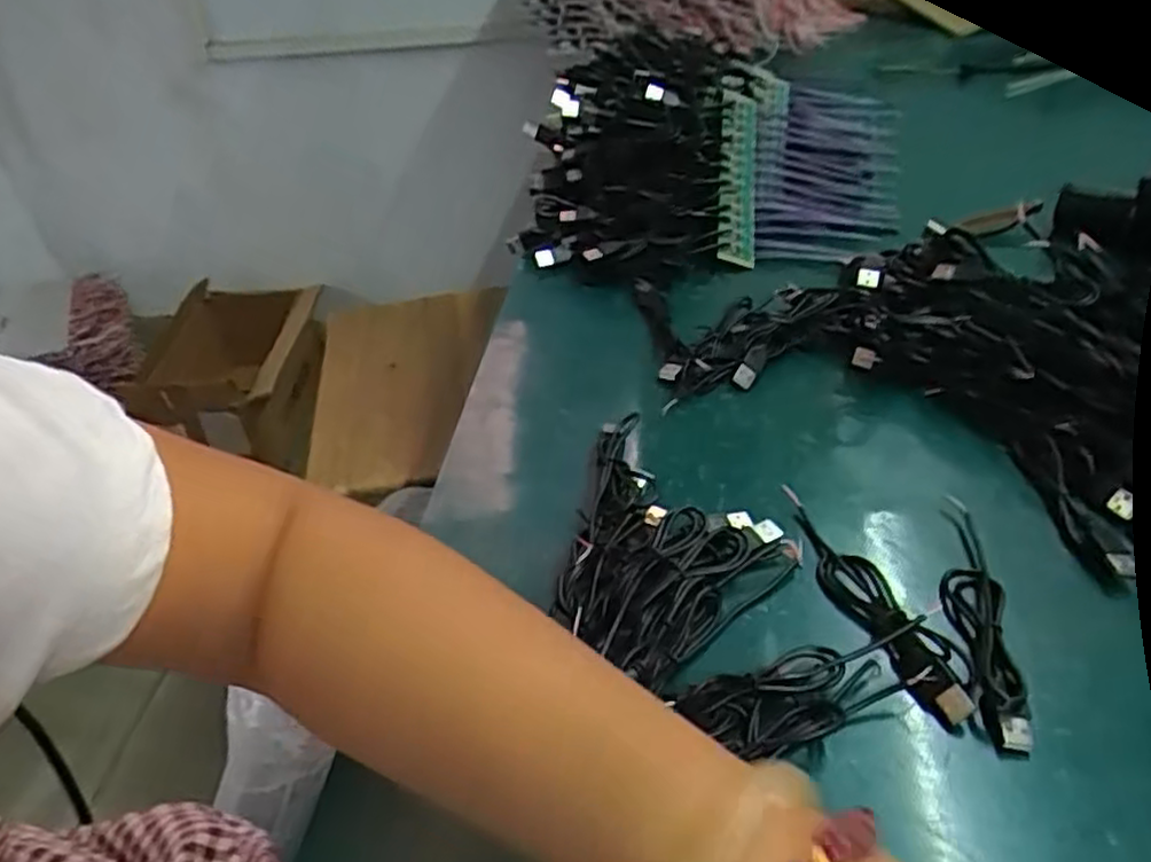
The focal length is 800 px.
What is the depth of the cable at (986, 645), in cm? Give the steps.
Edge pixels: (943, 508), (1028, 757)
True size ≈ 12.2 cm
Size in the image = sqrt((1028 - 943)^2 + (757 - 508)^2) = 263 px
Distance = focal length * true size / size in the image = 800 * 12.2 / 263 = 37.1 cm
